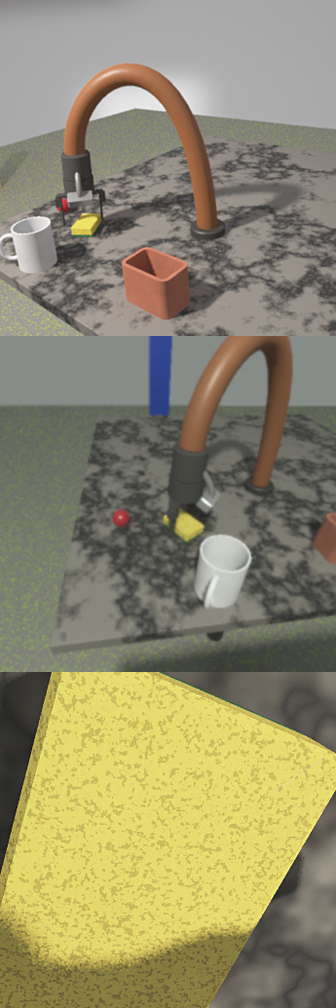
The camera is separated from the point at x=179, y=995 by 10.0 cm.
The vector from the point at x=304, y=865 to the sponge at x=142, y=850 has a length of 5.6 cm.
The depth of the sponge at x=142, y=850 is 8.3 cm.
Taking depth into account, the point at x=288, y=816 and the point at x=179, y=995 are 5.2 cm apart.
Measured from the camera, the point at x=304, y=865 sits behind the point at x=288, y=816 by 3.6 cm.
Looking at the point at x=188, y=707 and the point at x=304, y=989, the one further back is the point at x=304, y=989.
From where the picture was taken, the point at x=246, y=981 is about 13.5 cm away.
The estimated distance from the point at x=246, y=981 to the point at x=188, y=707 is 9.8 cm.
